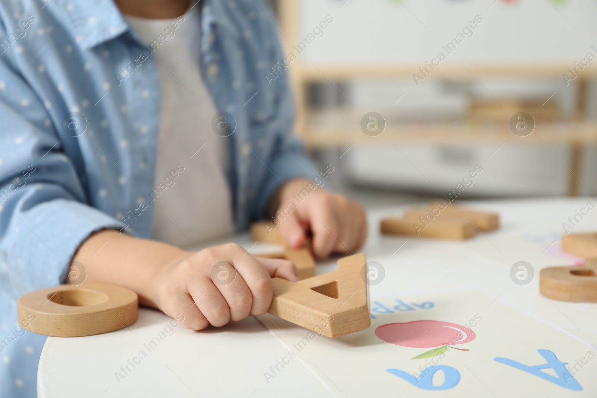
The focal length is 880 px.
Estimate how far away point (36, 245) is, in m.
0.594
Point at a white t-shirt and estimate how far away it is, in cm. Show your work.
Location: (185, 136)
Edge pixels: (172, 19), (197, 241)
Size in the image = sqrt((197 - 172)^2 + (241 - 19)^2) = 223 px
Real size ≈ 20.1 cm
Distance = focal length * real size / size in the image = 880 * 20.1 / 223 = 79.3 cm
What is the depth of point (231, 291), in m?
0.502
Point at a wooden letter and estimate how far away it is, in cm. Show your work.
Location: (326, 299)
Edge pixels: (267, 310), (368, 292)
Size in the image = sqrt((368 - 267)^2 + (310 - 292)^2) = 103 px
Real size ≈ 5.8 cm
Distance = focal length * real size / size in the image = 880 * 5.8 / 103 = 49.6 cm
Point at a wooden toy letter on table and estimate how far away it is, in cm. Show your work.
Location: (77, 310)
Edge pixels: (18, 313), (137, 306)
Size in the image = sqrt((137 - 18)^2 + (313 - 306)^2) = 119 px
Real size ≈ 7.0 cm
Distance = focal length * real size / size in the image = 880 * 7.0 / 119 = 51.8 cm
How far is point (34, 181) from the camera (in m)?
0.630
